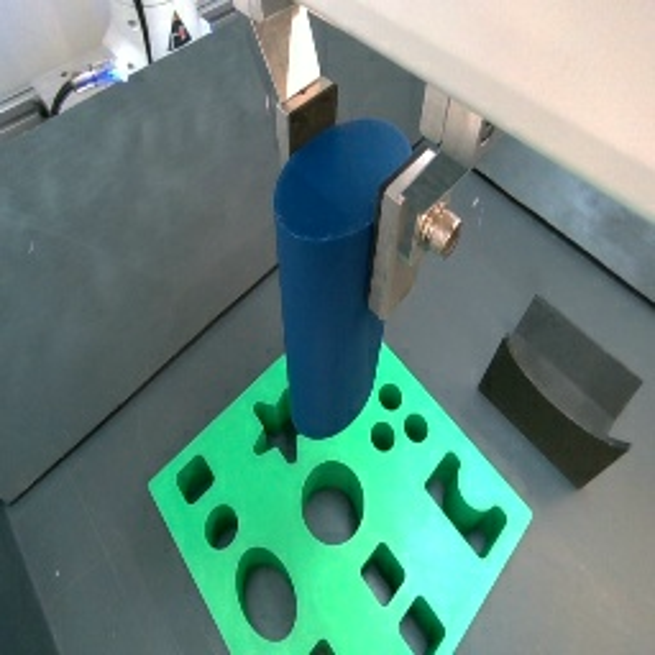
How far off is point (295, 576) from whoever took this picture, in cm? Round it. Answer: 30 centimeters
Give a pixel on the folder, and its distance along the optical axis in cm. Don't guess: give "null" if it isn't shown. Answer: null
